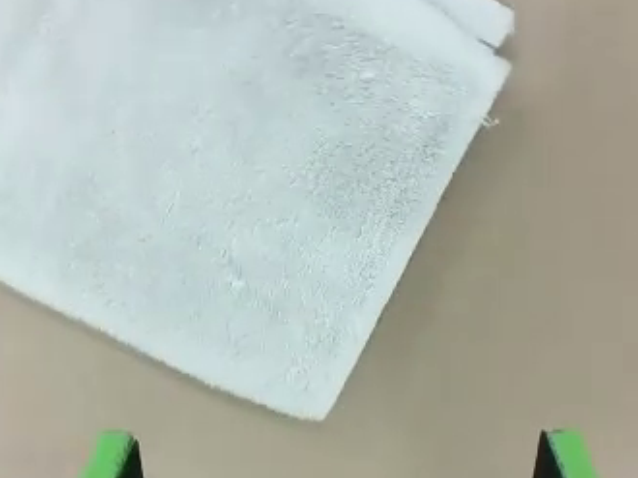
Prompt: How far does the camera sit from point (474, 175) (millimeters)? Return JSON.
Response: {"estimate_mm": 255}

Prompt: How far is point (136, 84) from me, looking through this camera (millimeters)? Return JSON.
Response: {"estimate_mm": 252}

Prompt: Taking depth into account, what's the distance between point (308, 275) and point (364, 455) (millimeters)? Return JSON.
Response: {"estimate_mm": 80}

Prompt: I need to know if point (364, 455) is closer than 200 mm to the camera. Return JSON.
Response: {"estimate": false}

Prompt: please estimate depth for point (416, 262)
(Unit: millimeters) Return JSON.
Response: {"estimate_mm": 262}

Prompt: Point (476, 246) — depth (millimeters)? Return JSON.
Response: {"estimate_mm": 260}

Prompt: distance from camera to point (308, 275) (millimeters)? Return JSON.
Response: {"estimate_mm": 264}

Prompt: Let me know the depth of point (319, 467). (Unit: millimeters) Return JSON.
Response: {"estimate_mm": 281}

